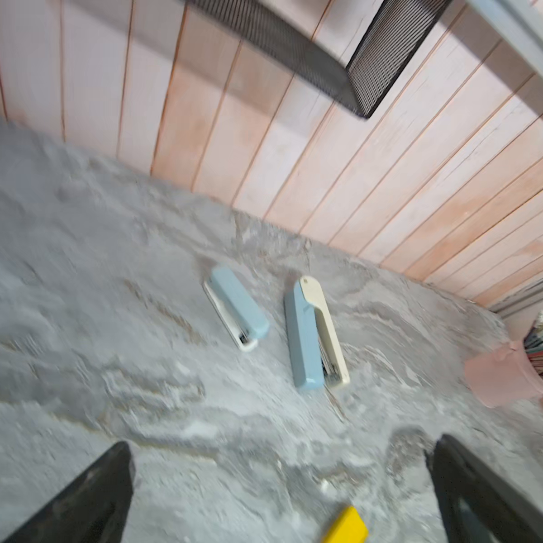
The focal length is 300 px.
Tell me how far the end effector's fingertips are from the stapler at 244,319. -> That's about 264 millimeters.
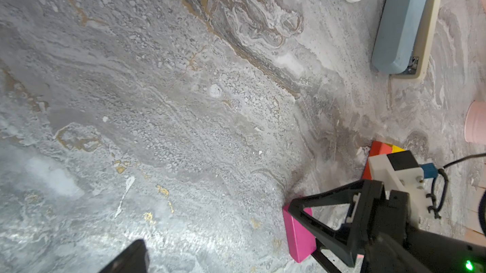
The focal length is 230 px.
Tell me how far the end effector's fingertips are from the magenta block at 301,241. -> That's about 162 millimeters.
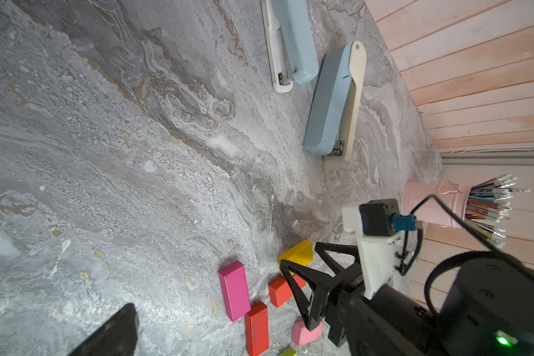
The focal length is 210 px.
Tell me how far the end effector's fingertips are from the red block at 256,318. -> That's about 202 millimeters.
